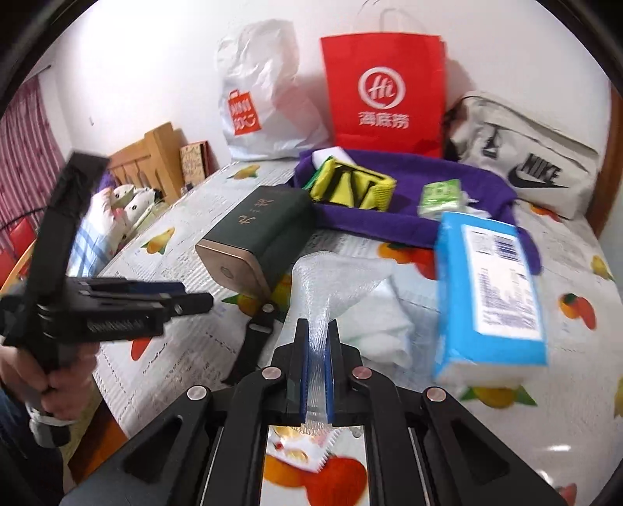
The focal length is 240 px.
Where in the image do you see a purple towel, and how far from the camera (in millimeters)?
(408, 187), 357 millimeters

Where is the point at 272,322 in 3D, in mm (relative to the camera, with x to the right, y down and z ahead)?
(-41, 54, 219)

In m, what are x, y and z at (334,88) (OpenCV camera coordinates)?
(0.036, -0.351, 0.384)

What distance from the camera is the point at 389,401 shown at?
2.40 inches

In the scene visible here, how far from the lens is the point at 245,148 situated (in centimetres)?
49.9

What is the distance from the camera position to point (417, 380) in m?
0.163

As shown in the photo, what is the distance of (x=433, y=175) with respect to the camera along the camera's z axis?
0.371m

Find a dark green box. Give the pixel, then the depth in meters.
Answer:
[264,230], 0.221 meters

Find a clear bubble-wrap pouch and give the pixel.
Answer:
[331, 280]

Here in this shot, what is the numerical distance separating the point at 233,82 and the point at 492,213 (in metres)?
0.528

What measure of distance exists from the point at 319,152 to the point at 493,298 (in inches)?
13.80

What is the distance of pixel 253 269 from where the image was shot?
0.673ft

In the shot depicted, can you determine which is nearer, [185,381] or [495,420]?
[495,420]

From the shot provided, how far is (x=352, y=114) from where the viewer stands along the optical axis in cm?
41.0

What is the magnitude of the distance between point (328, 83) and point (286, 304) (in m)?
0.432

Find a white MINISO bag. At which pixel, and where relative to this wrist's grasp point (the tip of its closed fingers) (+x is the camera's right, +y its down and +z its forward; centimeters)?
(268,101), offset (-9.4, -34.8, 24.5)

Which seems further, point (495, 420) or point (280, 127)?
point (280, 127)

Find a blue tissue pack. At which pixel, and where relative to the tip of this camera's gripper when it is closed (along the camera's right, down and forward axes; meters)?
(489, 287), offset (0.129, -0.019, 0.018)

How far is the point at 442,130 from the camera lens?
1.180 ft

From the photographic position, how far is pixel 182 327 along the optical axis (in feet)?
0.734

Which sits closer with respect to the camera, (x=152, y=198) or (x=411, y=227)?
(x=411, y=227)

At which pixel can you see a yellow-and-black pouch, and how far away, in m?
[352, 187], 0.309 m

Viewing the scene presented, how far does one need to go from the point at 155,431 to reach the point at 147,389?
0.641 ft
